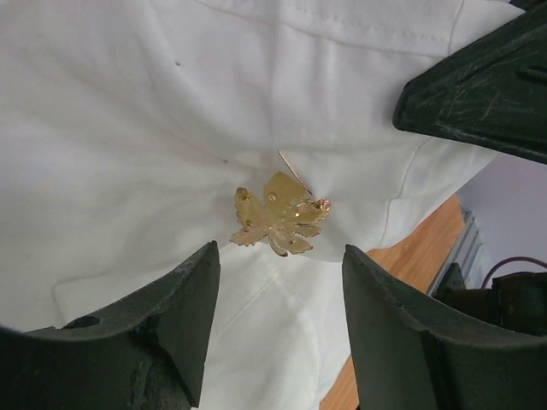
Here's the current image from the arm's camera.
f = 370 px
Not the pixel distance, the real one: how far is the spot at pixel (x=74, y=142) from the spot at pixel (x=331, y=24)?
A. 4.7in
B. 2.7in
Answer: A.
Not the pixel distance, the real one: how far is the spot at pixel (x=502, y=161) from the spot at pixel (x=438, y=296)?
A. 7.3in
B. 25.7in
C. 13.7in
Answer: C.
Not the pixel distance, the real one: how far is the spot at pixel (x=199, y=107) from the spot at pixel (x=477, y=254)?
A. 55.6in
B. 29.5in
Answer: B.
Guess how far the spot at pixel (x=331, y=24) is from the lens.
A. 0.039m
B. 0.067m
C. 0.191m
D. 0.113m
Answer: D.
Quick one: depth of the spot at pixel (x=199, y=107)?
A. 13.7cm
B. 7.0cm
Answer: A.
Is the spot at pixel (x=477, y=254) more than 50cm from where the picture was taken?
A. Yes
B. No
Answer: A.
